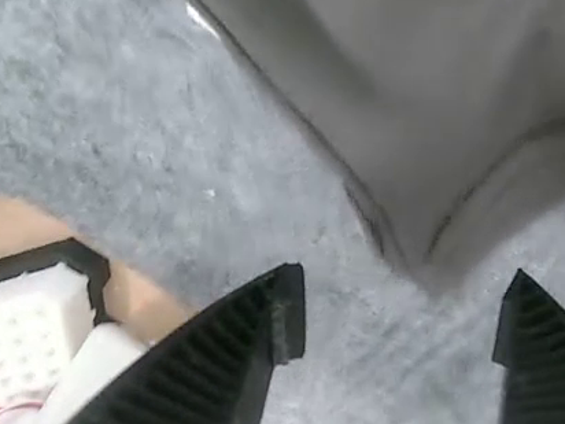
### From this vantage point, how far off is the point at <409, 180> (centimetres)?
Looking through the camera, the point at <409, 180> is about 15.5 cm away.

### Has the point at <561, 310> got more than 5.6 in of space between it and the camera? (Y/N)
N

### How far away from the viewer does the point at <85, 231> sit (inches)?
The distance from the camera to the point at <85, 231> is 7.6 in.

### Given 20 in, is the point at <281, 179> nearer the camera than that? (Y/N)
Y

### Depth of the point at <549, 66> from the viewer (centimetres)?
The camera sees the point at <549, 66> at a depth of 13.0 cm.

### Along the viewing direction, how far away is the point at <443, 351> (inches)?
The z-distance from the camera to the point at <443, 351> is 7.1 in.

